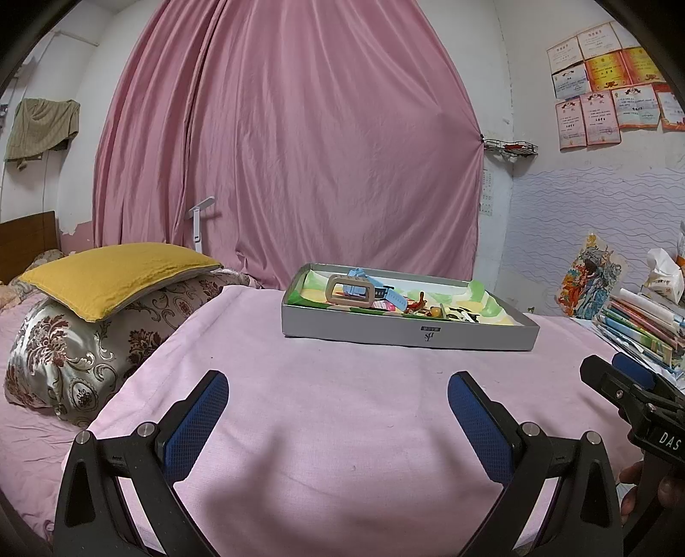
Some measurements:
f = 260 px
<question>Distance from camera: which is greater, the point at (x=481, y=238) or the point at (x=185, y=144)?</question>
<answer>the point at (x=481, y=238)</answer>
<question>Estimate the camera's range to the point at (x=244, y=199). [millimetres] Roughly is fine.</question>
<answer>1233 millimetres</answer>
<question>Of the point at (x=171, y=364) and the point at (x=260, y=413), which sits deeper in the scene?</question>
<answer>the point at (x=171, y=364)</answer>
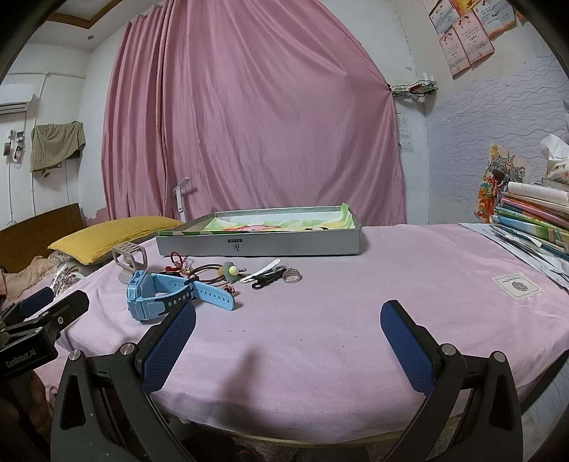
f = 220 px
<question>Distance from camera: which is greater, the point at (x=323, y=414) or the point at (x=148, y=158)?</question>
<answer>the point at (x=148, y=158)</answer>
<question>Estimate the camera's range to the point at (x=220, y=158). [millimetres] Roughly is fine.</question>
<answer>1357 millimetres</answer>
<question>Of the point at (x=222, y=198) and the point at (x=347, y=121), which sits deeper in the scene?</question>
<answer>the point at (x=222, y=198)</answer>
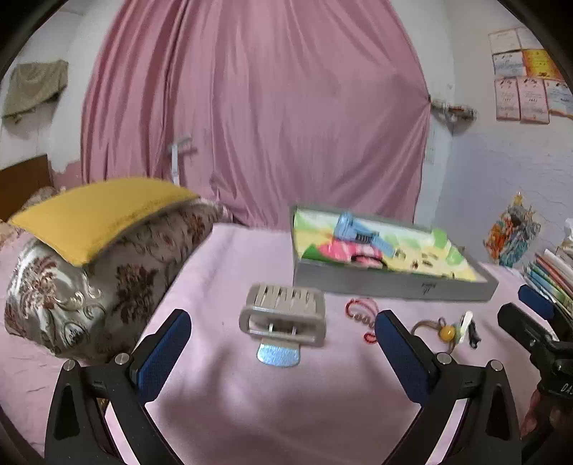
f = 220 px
<question>Distance from camera: which is greater, the point at (x=224, y=74) or the point at (x=249, y=420)?</question>
<answer>the point at (x=224, y=74)</answer>
<question>Estimate the camera's range to the point at (x=324, y=372). [millimetres] Roughly is fine.</question>
<answer>146 millimetres</answer>
<question>Of the point at (x=336, y=285) and the point at (x=197, y=99), which sits deeper in the scene?</question>
<answer>the point at (x=197, y=99)</answer>
